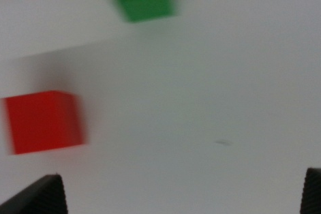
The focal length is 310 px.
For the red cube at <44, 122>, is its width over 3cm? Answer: yes
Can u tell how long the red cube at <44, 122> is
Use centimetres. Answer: 7.0cm
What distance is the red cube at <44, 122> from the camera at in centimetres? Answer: 25.8cm
